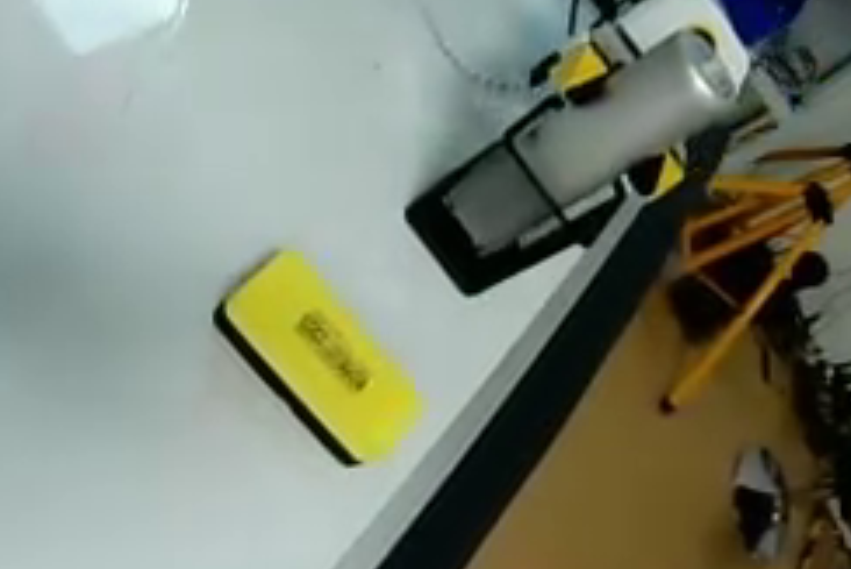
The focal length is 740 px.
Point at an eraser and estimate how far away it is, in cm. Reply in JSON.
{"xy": [319, 357], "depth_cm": 35.7}
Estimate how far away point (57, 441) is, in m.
0.284
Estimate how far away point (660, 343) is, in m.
2.032
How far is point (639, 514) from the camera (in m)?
1.723
